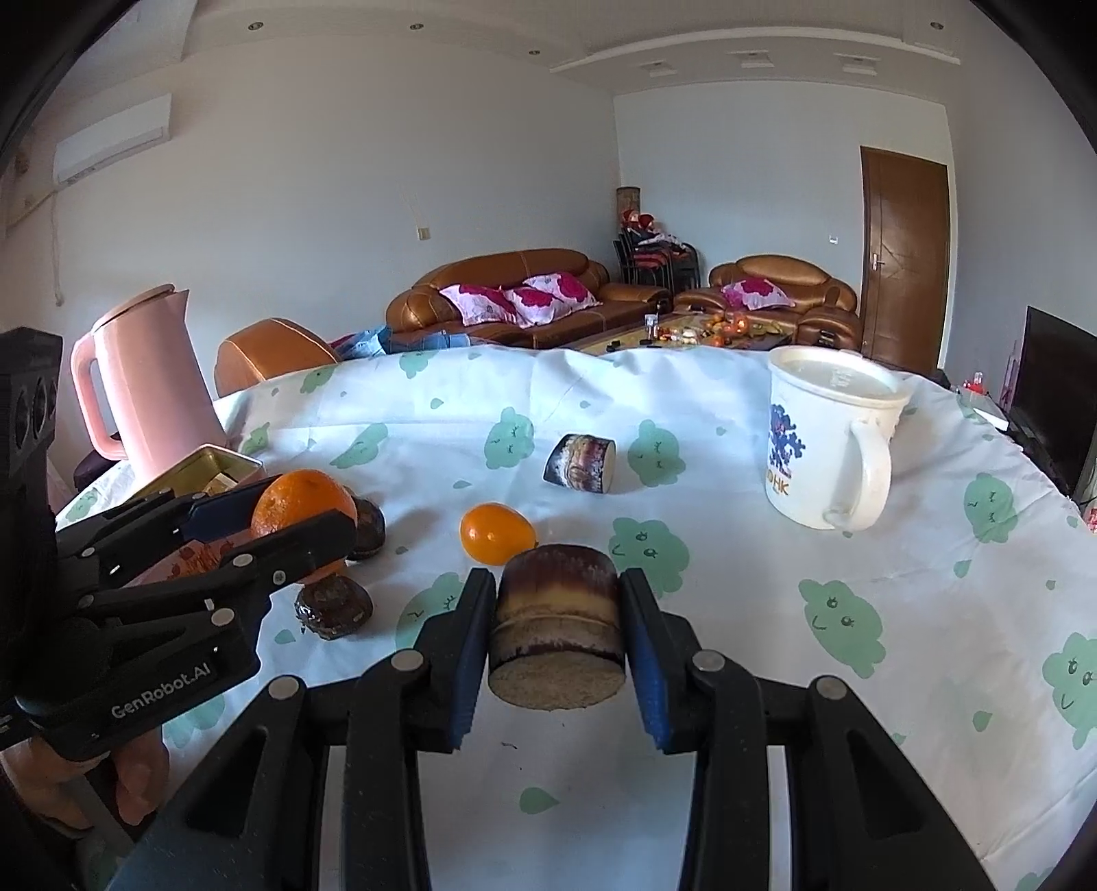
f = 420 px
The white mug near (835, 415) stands 9 cm high.
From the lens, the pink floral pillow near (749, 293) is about 283 cm away.
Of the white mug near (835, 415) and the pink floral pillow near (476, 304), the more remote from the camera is the pink floral pillow.
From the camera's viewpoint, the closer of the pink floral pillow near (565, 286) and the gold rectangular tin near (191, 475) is the gold rectangular tin.
